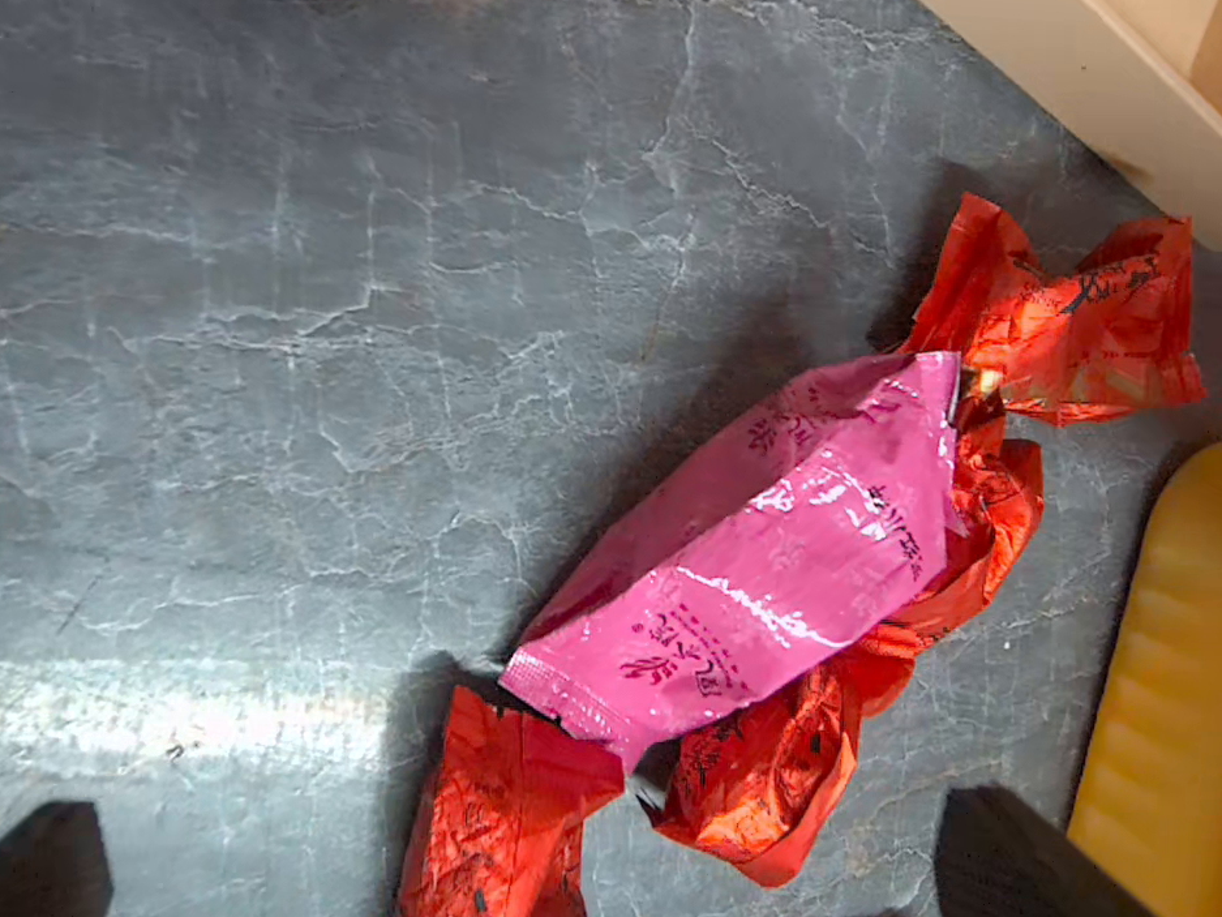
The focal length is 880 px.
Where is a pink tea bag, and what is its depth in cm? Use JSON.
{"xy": [798, 527], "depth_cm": 20.8}
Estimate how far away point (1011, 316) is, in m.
0.247
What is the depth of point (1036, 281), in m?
0.245
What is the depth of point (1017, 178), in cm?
28.5
